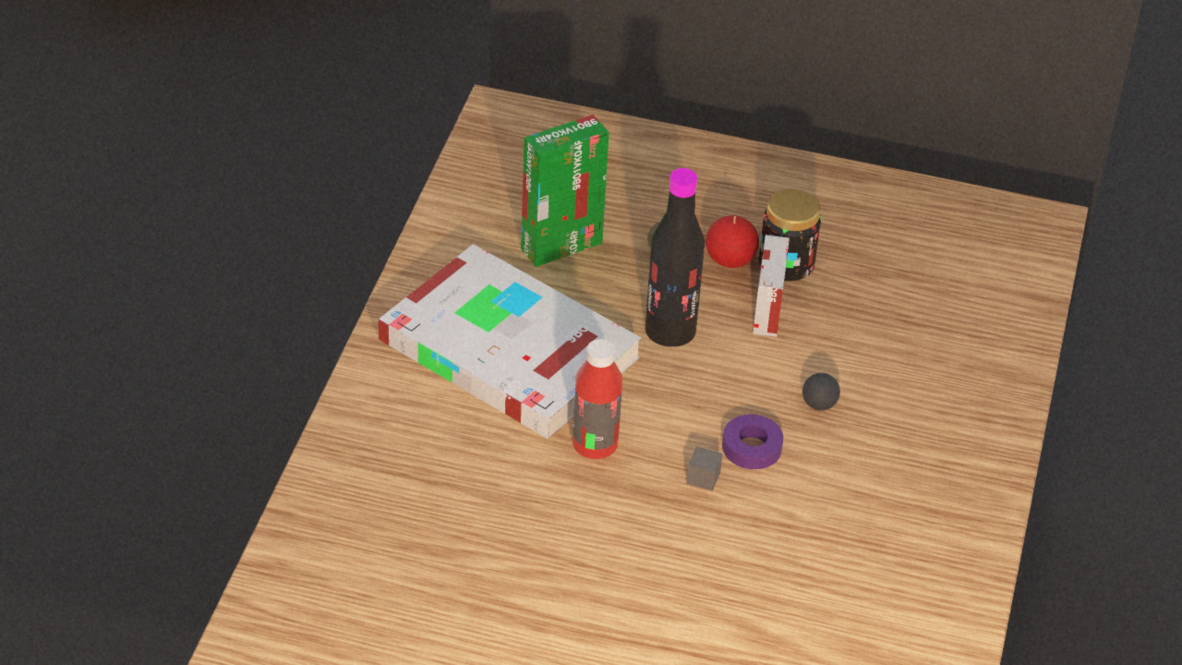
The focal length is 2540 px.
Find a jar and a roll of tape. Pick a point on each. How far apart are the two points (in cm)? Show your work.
Jar: pixel (795, 225), depth ≈ 296.4 cm
Roll of tape: pixel (749, 453), depth ≈ 279.3 cm
Offset in the image plane ≈ 26.5 cm
Depth offset = 296.4 − 279.3 = 17.1 cm
Straight-line distance = √(offset in the image plane² + depth offset²) = √(26.5² + 17.1²) = 31.5 cm
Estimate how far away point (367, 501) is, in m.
2.744
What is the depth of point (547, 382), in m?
2.841
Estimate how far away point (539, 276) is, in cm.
301.6
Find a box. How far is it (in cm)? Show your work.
Position in the image: (771, 285)
Edge pixels: (764, 335), (777, 237)
Size in pixels = √((777 − 764)² + (335 − 237)²) = 99 px
Real size ≈ 11.6 cm
Depth = focal length × real size / size in pixels = 2540 × 11.6 / 99 = 297.6 cm
